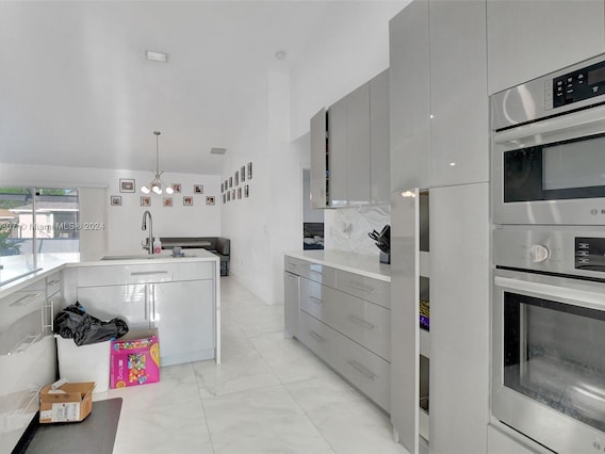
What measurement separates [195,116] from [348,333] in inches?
199

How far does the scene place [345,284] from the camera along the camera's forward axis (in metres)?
2.18

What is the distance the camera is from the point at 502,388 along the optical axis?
1.16 meters

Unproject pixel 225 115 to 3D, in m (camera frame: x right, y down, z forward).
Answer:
(-1.37, -1.98, 5.84)

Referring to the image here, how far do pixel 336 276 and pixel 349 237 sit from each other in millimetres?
1027

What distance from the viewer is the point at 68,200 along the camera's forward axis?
302 inches

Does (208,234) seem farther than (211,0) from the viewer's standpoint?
Yes

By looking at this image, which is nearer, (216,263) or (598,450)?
(598,450)

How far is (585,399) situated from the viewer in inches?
37.6

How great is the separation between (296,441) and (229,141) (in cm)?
601

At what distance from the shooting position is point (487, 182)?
3.93ft

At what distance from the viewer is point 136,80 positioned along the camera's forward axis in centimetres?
460

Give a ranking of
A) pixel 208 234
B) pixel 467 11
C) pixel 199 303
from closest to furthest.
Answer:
pixel 467 11, pixel 199 303, pixel 208 234

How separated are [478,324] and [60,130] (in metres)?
7.32

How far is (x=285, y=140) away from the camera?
4.60m

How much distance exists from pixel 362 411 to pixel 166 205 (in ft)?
26.0

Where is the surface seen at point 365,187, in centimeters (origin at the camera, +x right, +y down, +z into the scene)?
(47, -29, 240)

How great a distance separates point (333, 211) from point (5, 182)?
7.25 meters

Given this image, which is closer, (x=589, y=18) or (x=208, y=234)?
(x=589, y=18)

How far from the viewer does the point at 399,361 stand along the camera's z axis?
1634 millimetres

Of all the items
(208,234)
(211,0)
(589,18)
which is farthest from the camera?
(208,234)

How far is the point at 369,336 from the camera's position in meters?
1.94

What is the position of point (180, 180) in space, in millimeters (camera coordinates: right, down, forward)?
(-3240, -1234, 8778)
